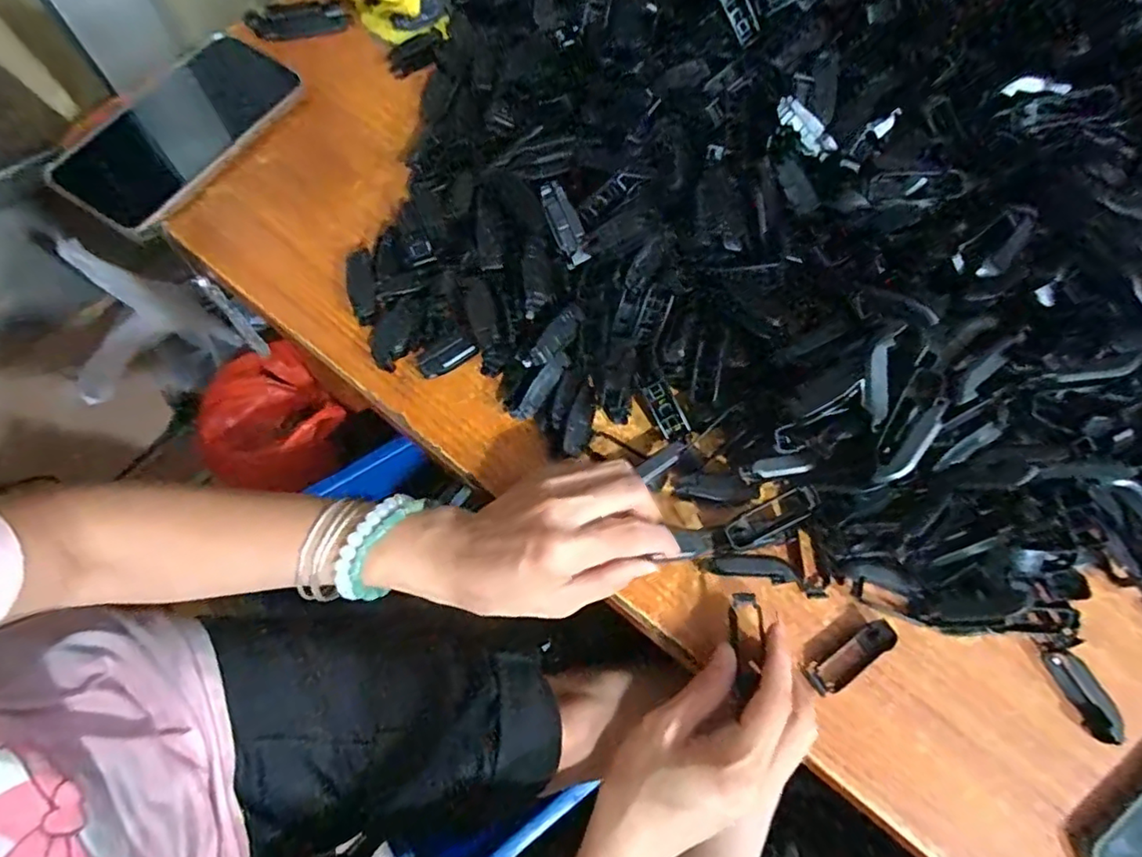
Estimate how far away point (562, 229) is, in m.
0.35
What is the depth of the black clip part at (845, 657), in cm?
33.1
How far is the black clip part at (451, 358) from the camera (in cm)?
36.1
